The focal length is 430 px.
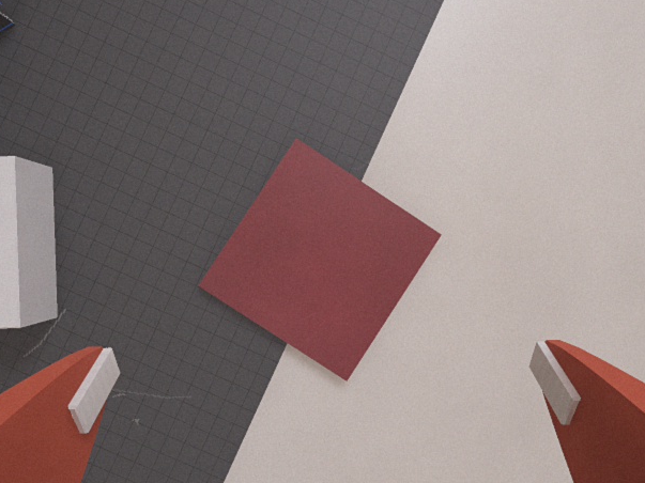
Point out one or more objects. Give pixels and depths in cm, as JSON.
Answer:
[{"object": "tile", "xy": [320, 260], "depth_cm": 19.4}, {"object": "block", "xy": [19, 243], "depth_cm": 17.1}]

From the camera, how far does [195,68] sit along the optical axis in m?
0.197

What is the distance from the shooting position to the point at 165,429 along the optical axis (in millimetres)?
195

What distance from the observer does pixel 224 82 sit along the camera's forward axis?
7.76 inches

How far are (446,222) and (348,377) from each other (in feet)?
0.277

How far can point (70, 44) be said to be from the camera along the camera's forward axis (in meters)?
0.196

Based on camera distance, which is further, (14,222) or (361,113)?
(361,113)

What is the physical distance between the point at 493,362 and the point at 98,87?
8.68 inches

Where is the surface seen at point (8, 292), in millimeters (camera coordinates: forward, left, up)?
(168, 121, -20)

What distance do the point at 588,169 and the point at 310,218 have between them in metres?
0.134

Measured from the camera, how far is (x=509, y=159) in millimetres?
201

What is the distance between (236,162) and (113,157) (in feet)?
0.180

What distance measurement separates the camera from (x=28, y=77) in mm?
195

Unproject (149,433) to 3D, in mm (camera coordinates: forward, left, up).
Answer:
(194, 78, -86)

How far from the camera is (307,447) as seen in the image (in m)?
0.197

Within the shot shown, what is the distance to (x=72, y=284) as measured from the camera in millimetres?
194

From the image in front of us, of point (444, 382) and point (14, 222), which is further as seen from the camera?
point (444, 382)
